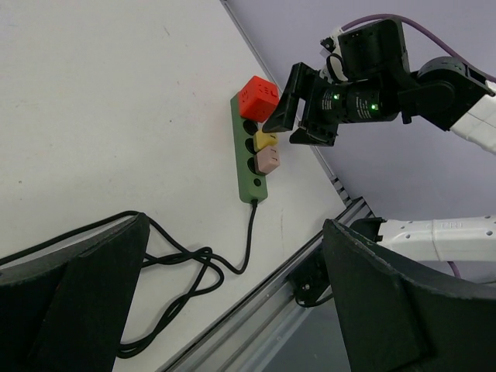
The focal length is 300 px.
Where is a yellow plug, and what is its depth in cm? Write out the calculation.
Location: (262, 139)
Opposite edges: (253, 142), (275, 134)
Span in pixels = √((275 - 253)² + (142 - 134)²) = 23 px
True span ≈ 4.5 cm
Distance = focal length × true span / span in pixels = 300 × 4.5 / 23 = 58.7 cm
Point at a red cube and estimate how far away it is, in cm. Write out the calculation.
Location: (259, 96)
Opposite edges: (249, 118), (265, 81)
Span in pixels = √((265 - 249)² + (118 - 81)²) = 40 px
True span ≈ 7.9 cm
Distance = focal length × true span / span in pixels = 300 × 7.9 / 40 = 59.2 cm
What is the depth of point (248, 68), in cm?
75.7
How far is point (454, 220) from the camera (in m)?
0.445
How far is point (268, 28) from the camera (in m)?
0.838
